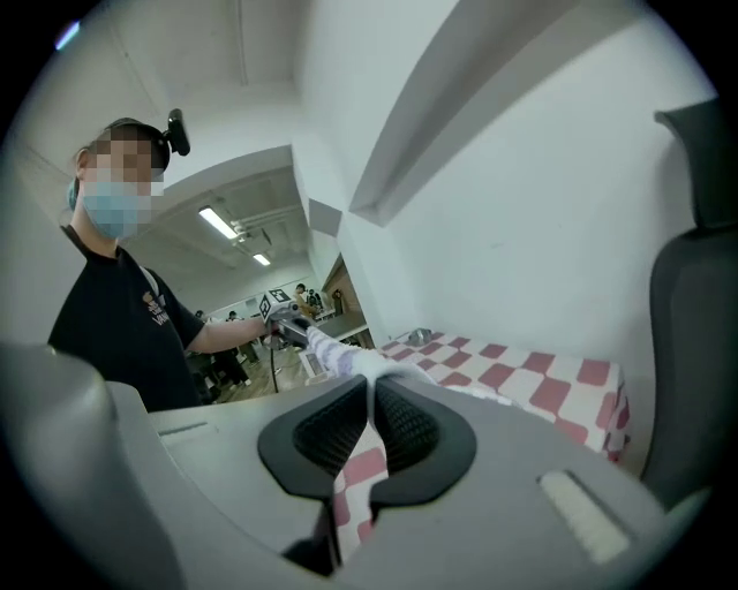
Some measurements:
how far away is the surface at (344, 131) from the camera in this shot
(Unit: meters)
0.61

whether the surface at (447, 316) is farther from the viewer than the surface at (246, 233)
nope

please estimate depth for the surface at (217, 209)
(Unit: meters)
2.27

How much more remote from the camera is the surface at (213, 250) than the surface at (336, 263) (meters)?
1.53

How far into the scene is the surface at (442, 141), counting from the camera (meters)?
0.42

